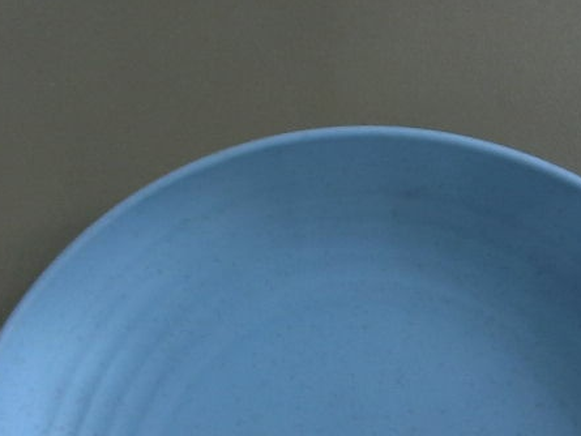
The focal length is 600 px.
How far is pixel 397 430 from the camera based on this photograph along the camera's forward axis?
16.7 cm

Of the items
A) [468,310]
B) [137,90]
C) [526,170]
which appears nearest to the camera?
[526,170]

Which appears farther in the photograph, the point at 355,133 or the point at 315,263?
the point at 315,263

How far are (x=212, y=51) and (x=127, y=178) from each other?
48mm

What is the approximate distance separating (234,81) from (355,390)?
10.0 cm

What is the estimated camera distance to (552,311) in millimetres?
158

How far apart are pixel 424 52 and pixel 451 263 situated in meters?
0.063

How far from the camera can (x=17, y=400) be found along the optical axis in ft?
0.570

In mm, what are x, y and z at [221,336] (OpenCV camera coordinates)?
(-20, 35, 180)

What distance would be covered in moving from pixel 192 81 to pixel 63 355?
0.090m

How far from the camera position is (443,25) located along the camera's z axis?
0.578 feet

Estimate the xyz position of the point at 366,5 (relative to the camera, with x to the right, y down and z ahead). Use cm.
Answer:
(2.3, -6.4, 18.2)

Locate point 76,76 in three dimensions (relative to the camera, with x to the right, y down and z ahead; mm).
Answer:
(-69, -46, 202)

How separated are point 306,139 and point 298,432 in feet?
0.277

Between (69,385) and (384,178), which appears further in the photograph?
(69,385)

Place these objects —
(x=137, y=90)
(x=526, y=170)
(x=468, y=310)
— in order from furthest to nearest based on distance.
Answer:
(x=137, y=90)
(x=468, y=310)
(x=526, y=170)

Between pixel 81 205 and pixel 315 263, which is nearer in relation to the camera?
pixel 315 263

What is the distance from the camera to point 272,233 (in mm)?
172

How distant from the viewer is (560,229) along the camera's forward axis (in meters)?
0.147

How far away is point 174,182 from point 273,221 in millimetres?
29

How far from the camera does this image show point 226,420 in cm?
17.9

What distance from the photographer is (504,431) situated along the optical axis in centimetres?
16.1

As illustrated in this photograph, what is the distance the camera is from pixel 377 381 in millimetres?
170
